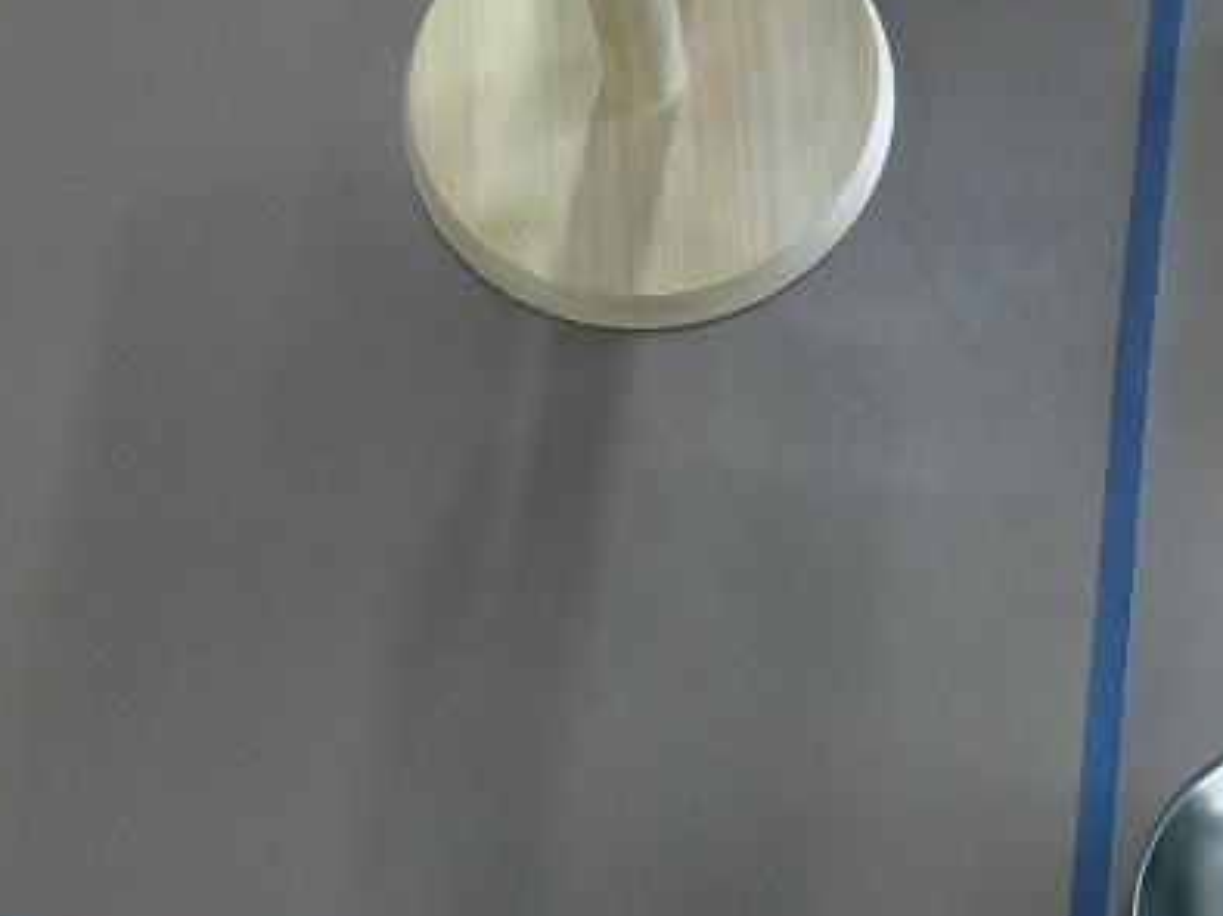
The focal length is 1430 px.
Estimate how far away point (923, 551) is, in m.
0.415
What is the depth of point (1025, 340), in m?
0.428
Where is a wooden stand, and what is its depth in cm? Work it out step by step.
Position in the image: (650, 107)
Edge pixels: (408, 125), (892, 125)
Size in the image = 892 - 408 = 484 px
True size ≈ 14.8 cm
Depth = focal length × true size / size in the image = 1430 × 14.8 / 484 = 43.7 cm
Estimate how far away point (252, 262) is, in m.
0.443
